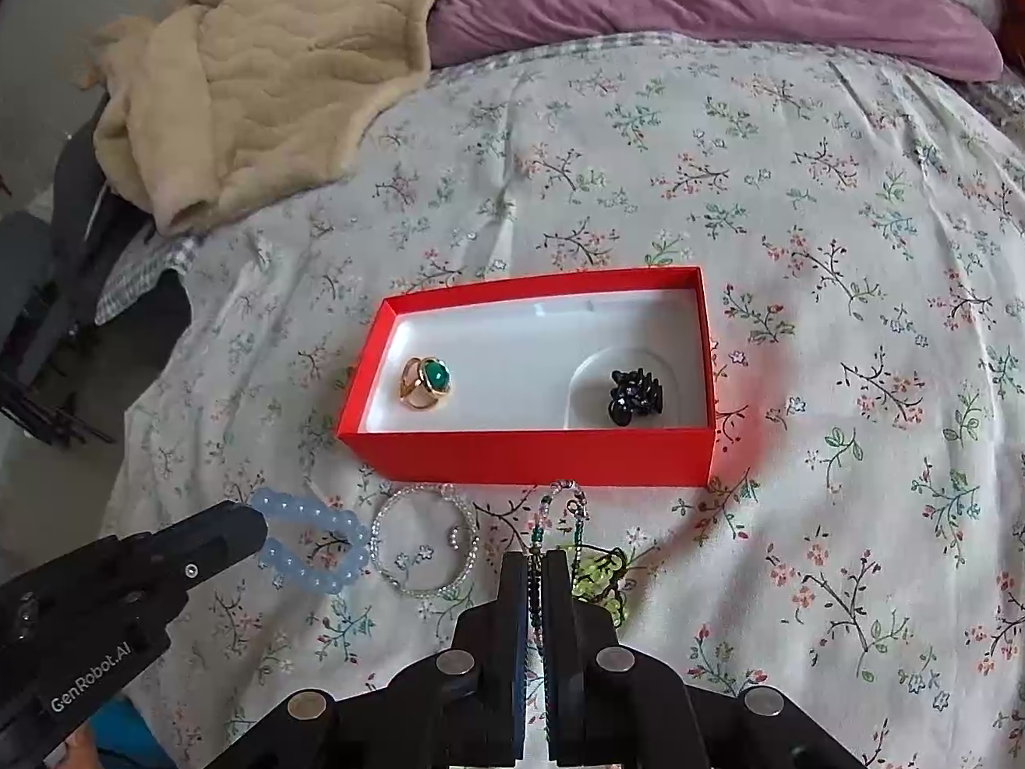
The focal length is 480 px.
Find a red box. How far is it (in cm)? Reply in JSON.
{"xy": [604, 457], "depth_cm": 21.1}
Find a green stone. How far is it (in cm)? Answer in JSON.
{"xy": [435, 373], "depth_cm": 24.0}
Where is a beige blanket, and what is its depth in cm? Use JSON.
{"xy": [245, 98], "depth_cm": 50.3}
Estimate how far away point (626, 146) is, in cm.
33.4
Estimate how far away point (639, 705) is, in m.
0.068
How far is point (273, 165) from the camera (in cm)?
47.6
